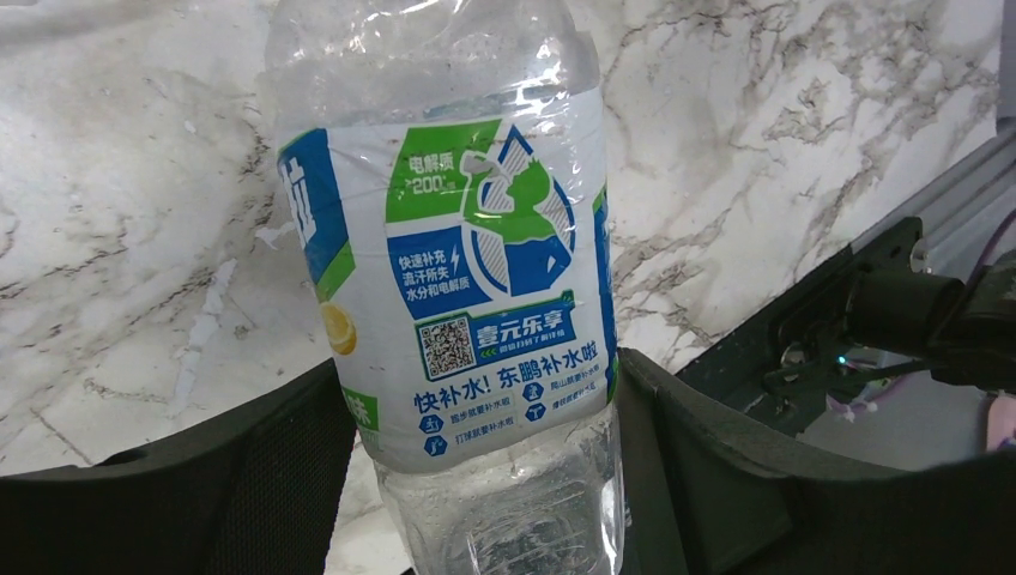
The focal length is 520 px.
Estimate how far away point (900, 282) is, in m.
0.378
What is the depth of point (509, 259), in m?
0.095
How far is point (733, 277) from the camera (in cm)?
34.0
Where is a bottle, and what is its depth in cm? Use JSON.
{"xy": [431, 95], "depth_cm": 8.6}
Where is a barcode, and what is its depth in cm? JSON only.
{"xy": [446, 342], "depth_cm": 9.7}
